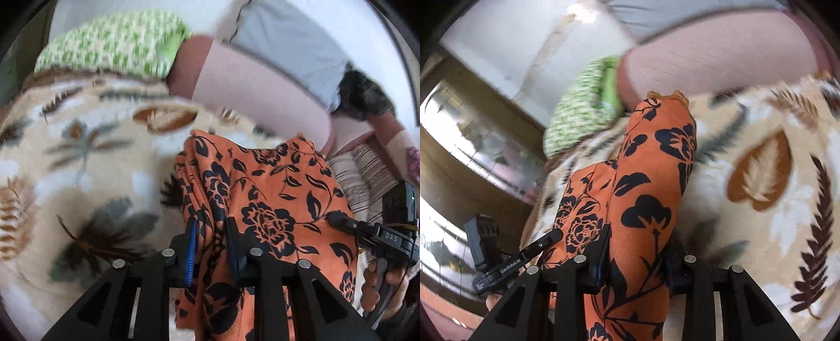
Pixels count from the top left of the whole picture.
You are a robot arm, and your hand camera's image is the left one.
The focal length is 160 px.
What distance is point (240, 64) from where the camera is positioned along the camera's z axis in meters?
0.440

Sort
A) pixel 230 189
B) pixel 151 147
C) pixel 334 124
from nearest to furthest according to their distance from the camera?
pixel 230 189
pixel 151 147
pixel 334 124

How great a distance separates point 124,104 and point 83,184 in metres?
0.228

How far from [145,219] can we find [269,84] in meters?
0.571

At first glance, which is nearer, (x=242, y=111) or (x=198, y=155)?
(x=198, y=155)

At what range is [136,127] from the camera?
0.296 metres

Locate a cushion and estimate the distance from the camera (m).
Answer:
(251, 87), 0.466 m

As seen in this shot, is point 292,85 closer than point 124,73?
No

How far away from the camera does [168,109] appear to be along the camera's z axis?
0.371 metres

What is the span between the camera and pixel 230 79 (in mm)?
445

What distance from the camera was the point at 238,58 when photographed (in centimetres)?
44.2

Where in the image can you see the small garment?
(276,189)

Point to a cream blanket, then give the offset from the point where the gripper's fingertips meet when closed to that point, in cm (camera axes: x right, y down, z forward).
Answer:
(78, 162), offset (-21.3, -6.3, 6.8)

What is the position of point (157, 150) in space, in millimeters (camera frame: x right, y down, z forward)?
(-96, -56, 286)

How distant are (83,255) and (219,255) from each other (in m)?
0.169

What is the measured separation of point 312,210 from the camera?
0.156 m

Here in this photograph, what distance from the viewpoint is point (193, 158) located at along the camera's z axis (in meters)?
0.151

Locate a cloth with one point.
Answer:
[368,172]

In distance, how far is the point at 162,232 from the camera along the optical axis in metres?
0.205

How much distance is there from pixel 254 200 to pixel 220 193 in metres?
0.038

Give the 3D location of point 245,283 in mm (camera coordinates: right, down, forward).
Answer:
(17, 48, 63)

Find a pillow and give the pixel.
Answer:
[113, 47]
